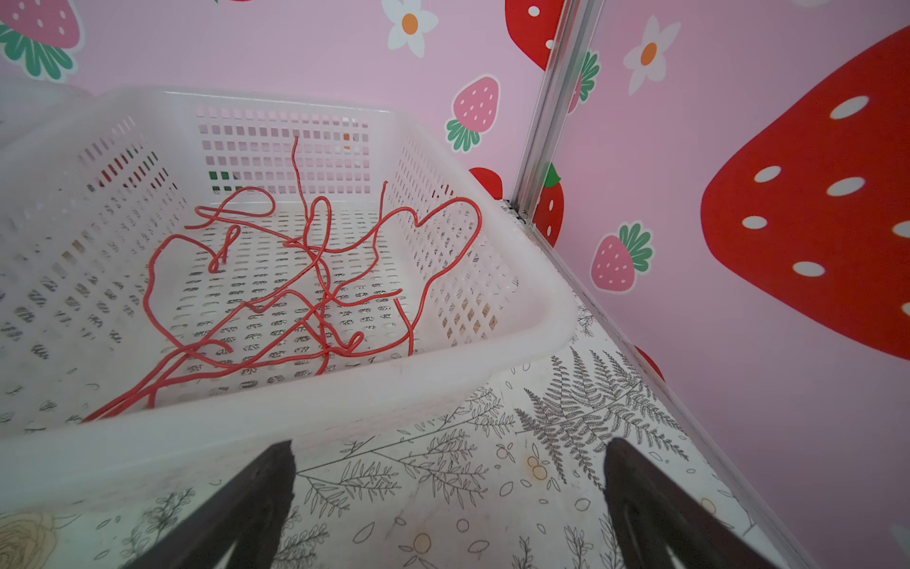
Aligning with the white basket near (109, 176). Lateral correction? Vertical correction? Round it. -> About 23 cm left and 5 cm up.
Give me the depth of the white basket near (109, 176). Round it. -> Roughly 22 cm.
